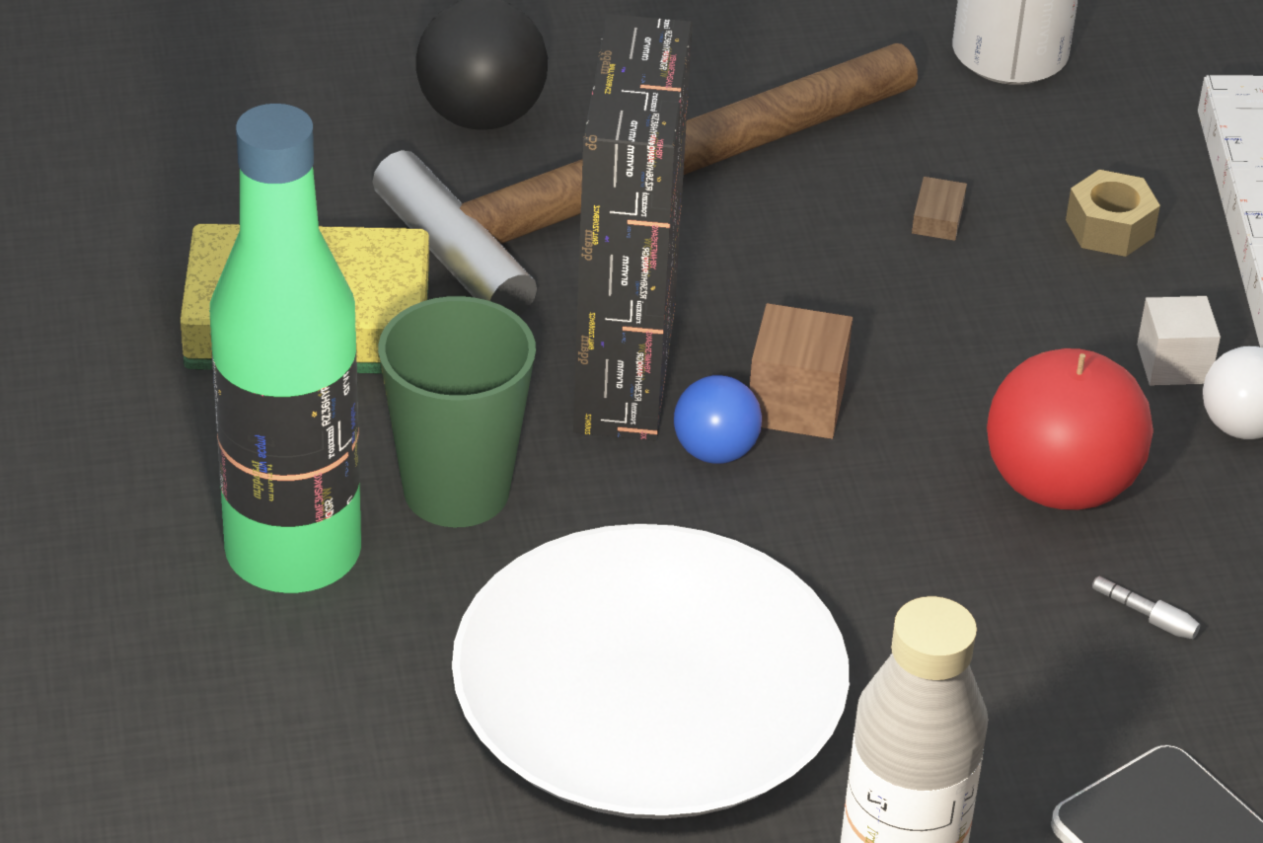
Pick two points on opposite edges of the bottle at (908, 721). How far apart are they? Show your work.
True size ~ 4.9 cm
Edges: (857, 715), (986, 732)
Apparent size = sqrt((986 - 857)**2 + (732 - 715)**2) = 130 px
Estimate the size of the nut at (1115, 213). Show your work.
True size ~ 4.4 cm
Edges: (1069, 204), (1157, 221)
Apparent size = sqrt((1157 - 1069)**2 + (221 - 204)**2) = 90 px
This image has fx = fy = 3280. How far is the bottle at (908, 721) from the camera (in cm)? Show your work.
Distance = focal length * true size / apparent size = 3280 * 4.9 / 130 = 123.6 cm
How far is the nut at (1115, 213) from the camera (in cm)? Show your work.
Distance = focal length * true size / apparent size = 3280 * 4.4 / 90 = 160.4 cm
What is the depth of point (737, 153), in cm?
165.5
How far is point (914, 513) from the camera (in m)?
1.476
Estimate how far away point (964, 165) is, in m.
1.665
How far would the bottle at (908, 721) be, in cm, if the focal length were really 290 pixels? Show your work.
Distance = focal length * true size / apparent size = 290 * 4.9 / 130 = 10.9 cm
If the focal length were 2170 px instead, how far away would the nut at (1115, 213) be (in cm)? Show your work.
Distance = focal length * true size / apparent size = 2170 * 4.4 / 90 = 106.1 cm
